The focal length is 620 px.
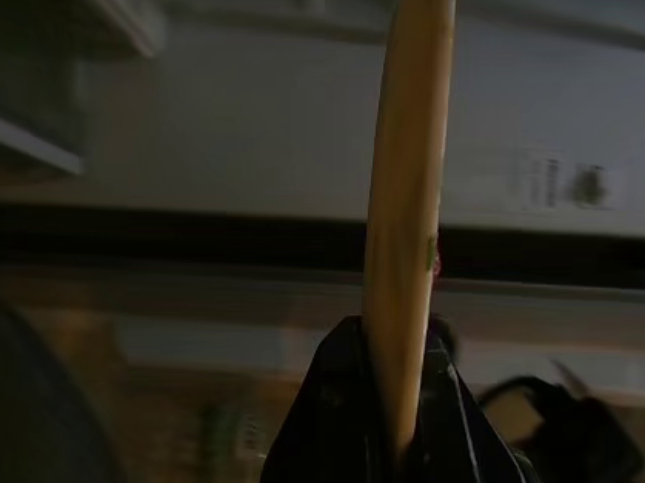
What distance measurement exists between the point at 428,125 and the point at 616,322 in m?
0.401

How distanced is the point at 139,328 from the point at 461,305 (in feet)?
0.717

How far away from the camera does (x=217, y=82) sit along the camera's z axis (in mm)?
419

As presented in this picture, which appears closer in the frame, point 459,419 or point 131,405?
point 459,419

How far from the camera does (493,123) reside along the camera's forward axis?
16.24 inches

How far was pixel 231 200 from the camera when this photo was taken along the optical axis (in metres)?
0.421

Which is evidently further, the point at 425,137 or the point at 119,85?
the point at 119,85

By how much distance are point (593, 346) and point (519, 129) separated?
0.512ft

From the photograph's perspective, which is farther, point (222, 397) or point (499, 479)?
point (222, 397)

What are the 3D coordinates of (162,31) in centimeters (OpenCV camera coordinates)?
(-10.7, -14.0, 41.5)

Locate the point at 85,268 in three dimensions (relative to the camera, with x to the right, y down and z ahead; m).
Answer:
(-0.161, 0.019, 0.420)

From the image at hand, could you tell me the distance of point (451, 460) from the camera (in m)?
0.067

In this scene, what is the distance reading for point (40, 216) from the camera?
43.4cm

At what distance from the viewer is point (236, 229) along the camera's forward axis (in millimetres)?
431

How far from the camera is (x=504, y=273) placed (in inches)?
16.75

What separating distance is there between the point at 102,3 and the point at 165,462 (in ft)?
0.914

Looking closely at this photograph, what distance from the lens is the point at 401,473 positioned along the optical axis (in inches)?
2.80

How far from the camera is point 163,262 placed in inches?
16.60

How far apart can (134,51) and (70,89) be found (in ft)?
0.167

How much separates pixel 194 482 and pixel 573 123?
0.342 meters

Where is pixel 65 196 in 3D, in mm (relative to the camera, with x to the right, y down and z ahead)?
(-176, -31, 423)
